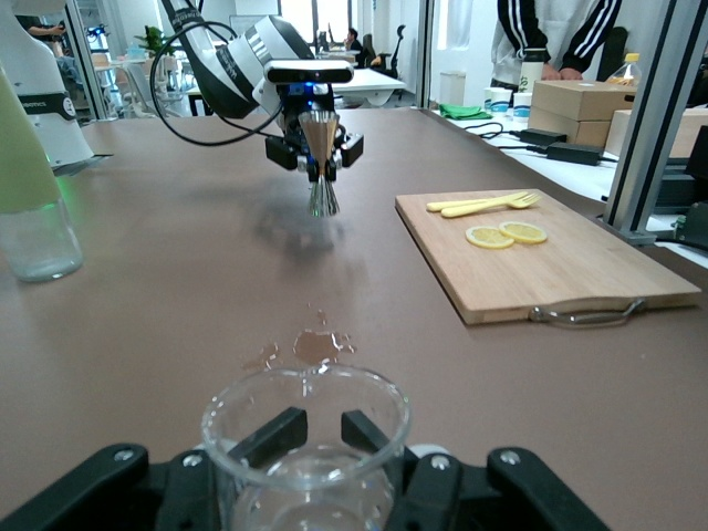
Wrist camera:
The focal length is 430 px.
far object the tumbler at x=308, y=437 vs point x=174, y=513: The tumbler at x=308, y=437.
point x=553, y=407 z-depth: 30 centimeters.
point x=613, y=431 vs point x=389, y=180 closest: Point x=613, y=431.
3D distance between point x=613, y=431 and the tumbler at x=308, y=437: 24 centimeters.
